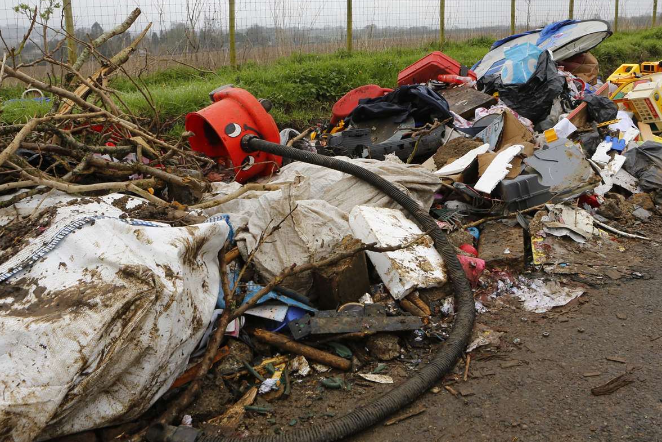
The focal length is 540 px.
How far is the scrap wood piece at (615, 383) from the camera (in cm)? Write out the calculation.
Edge pixels: (592, 395), (633, 375)
Actual size ≈ 19.9 cm
Size in pixels = sqrt((633 - 592)^2 + (395 - 375)^2) = 46 px
Distance = focal length * actual size / size in pixels = 540 * 19.9 / 46 = 233.6 cm
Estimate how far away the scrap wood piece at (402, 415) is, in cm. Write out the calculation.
Edge pixels: (384, 424), (426, 407)
Actual size ≈ 18.9 cm
Size in pixels = sqrt((426 - 384)^2 + (424 - 407)^2) = 45 px
Distance = focal length * actual size / size in pixels = 540 * 18.9 / 45 = 226.8 cm
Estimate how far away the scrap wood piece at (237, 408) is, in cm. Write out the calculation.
Edge pixels: (209, 423), (256, 387)
Actual size ≈ 25.3 cm
Size in pixels = sqrt((256 - 209)^2 + (423 - 387)^2) = 59 px
Distance = focal length * actual size / size in pixels = 540 * 25.3 / 59 = 231.6 cm
